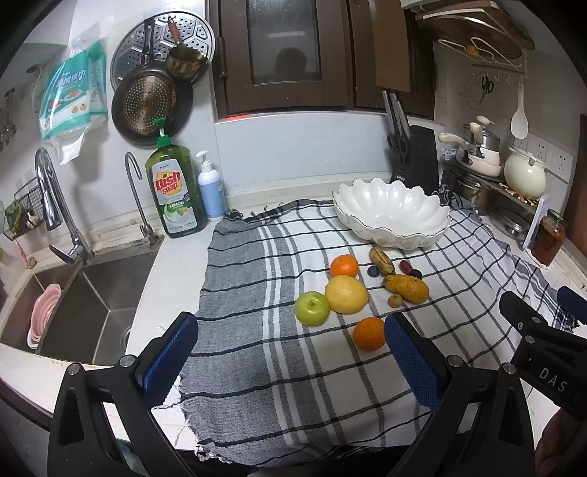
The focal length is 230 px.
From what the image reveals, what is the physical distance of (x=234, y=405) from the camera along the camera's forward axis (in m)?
0.21

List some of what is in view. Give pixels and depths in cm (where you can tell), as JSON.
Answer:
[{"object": "dish soap bottle", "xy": [176, 191], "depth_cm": 45.1}, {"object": "checked cloth", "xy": [257, 294], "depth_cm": 35.8}, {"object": "sink", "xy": [73, 305]}, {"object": "empty white scalloped bowl", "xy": [391, 215], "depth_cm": 54.1}, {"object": "green apple", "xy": [312, 308], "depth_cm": 28.3}, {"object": "mango", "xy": [406, 289], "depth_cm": 29.6}]

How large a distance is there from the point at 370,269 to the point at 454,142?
46.8 cm

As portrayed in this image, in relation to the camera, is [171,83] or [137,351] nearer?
[137,351]

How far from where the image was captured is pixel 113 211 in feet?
1.75

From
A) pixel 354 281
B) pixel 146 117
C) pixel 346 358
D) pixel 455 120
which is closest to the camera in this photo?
pixel 346 358

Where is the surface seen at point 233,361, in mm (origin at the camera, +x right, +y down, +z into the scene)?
(-75, 146, 261)

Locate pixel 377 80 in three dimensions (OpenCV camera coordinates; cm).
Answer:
(27.8, -54.3, 53.7)

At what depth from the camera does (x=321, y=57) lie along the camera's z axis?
1.441 feet

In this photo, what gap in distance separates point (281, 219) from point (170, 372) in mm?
498

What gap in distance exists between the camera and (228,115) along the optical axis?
0.53 meters

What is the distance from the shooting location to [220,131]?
49.9 cm

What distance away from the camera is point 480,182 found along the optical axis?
484 mm

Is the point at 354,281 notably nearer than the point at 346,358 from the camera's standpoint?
No

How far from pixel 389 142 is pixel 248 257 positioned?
50.6 centimetres

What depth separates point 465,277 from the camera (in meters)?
0.34

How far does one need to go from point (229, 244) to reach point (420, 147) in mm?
557

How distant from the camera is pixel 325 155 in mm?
597
